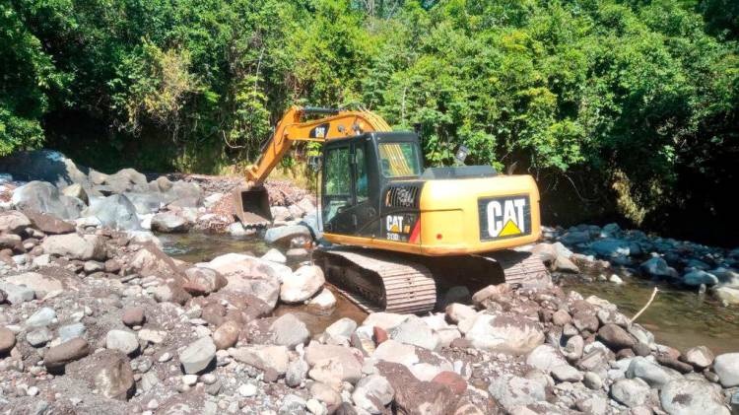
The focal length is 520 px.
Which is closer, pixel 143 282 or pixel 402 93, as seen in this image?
pixel 143 282

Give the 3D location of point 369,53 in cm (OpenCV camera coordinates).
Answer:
(-1, -468, 1591)

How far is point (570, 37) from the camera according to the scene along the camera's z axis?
13781 mm

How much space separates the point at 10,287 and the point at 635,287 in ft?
26.3

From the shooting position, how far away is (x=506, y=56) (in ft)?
43.3

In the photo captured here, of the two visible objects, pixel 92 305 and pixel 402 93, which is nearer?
pixel 92 305

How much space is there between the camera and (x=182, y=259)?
8250mm

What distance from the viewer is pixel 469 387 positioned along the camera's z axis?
13.9 ft

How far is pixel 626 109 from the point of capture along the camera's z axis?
39.5ft

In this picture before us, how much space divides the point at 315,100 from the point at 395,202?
35.3ft

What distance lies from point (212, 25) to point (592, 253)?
1158 centimetres

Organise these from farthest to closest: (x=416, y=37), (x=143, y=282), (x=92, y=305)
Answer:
(x=416, y=37)
(x=143, y=282)
(x=92, y=305)

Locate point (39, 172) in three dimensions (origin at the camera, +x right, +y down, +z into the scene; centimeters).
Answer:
(-721, -75, 1144)

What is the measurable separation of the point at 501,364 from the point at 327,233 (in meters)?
3.26

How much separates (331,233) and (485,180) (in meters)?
2.36

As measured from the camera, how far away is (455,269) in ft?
22.7

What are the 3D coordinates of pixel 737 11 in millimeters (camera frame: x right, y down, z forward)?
(11603, -6182, 16484)

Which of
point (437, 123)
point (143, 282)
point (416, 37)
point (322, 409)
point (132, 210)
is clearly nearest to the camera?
point (322, 409)

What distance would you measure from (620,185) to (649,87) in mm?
2752

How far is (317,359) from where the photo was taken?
4223 mm

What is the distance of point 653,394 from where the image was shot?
13.5ft

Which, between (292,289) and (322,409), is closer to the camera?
(322,409)

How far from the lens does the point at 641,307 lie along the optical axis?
22.8 ft
